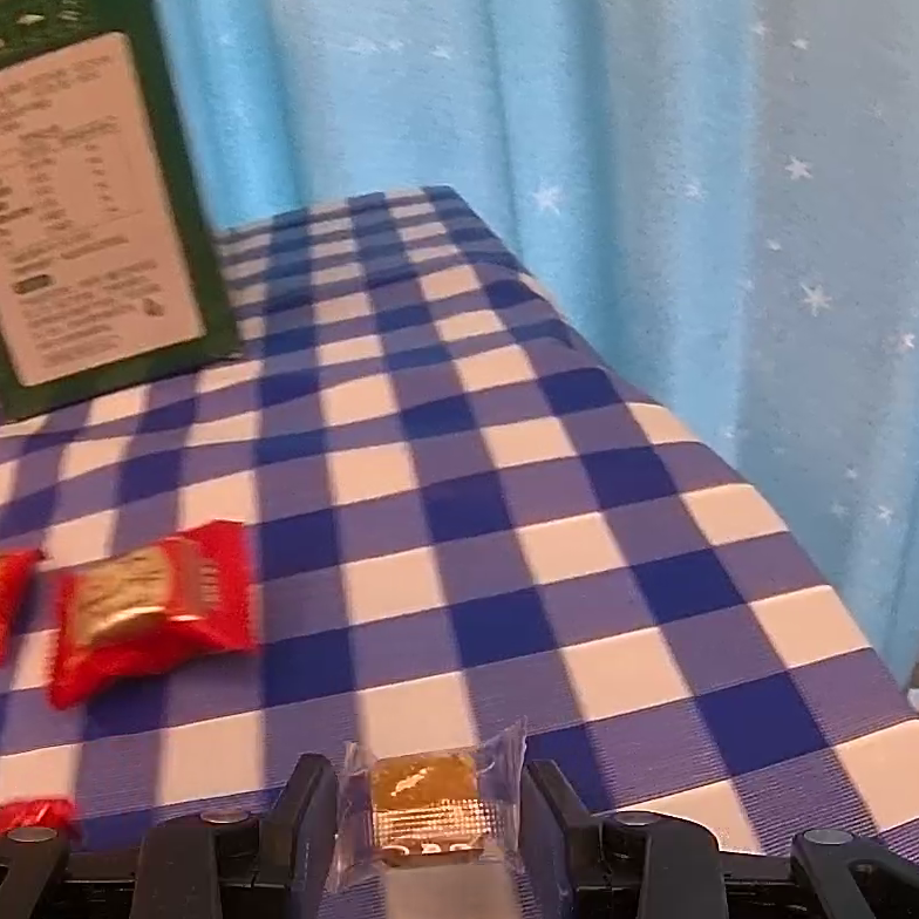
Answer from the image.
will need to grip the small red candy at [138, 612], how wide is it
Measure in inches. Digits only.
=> 1.4
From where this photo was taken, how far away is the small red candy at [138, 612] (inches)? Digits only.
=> 9.2
